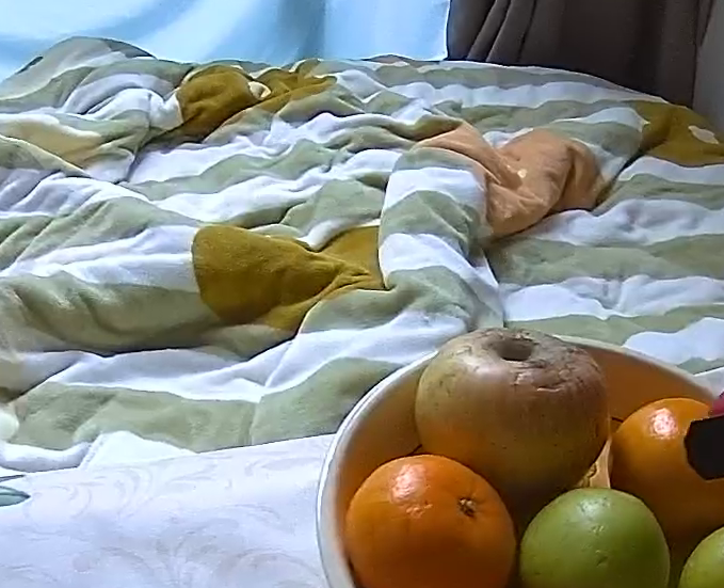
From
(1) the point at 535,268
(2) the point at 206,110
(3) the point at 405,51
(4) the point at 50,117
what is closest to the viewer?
(1) the point at 535,268

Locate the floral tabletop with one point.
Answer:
(178, 574)

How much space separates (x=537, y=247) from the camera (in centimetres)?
82.7

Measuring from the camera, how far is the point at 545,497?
262 mm

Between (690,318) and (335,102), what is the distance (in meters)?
0.542

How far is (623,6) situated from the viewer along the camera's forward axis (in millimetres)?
1344

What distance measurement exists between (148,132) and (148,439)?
1.794ft

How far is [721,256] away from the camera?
0.815m

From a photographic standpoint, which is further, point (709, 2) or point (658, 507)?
point (709, 2)

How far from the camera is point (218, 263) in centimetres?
67.5

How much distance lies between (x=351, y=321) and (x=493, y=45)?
3.032 feet

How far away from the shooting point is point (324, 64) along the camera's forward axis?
1142 millimetres

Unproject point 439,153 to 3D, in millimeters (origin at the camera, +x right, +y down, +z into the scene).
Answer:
(84, -155, 860)

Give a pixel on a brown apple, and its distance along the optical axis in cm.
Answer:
(510,403), 26.0 cm

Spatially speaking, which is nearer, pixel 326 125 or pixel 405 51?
pixel 326 125

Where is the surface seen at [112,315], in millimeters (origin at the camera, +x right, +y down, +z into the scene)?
(-210, 13, 651)

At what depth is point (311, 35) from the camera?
1.438 metres

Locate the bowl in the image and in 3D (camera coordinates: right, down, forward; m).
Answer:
(374, 415), at (0.005, 0.045, 0.291)

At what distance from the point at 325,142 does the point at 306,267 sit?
0.314 meters

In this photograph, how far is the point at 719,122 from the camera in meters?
1.285
